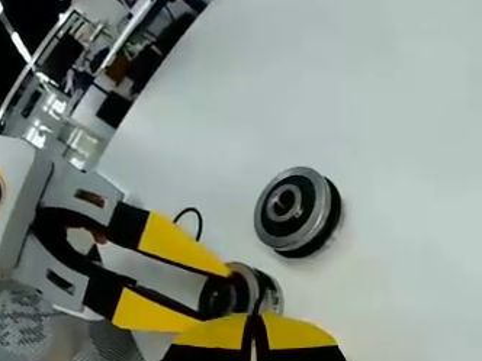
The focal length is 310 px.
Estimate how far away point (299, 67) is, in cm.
23.3
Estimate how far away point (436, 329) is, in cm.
8.5
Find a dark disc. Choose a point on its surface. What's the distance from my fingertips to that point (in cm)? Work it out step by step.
Where the fingertips would meet: pixel (264, 304), depth: about 12.5 cm
Dark disc: pixel (296, 209), depth: about 13.5 cm
Forward = object depth - fingertip depth = 13.5 - 12.5 = 1.0 cm
Right of the fingertips: about 1.4 cm
Down from the fingertips: about -4.2 cm
Straight-line distance = sqrt(forward^2 + right^2 + down^2) = sqrt(1.0^2 + 1.4^2 + (-4.2)^2) = 4.5 cm
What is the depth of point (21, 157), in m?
0.13
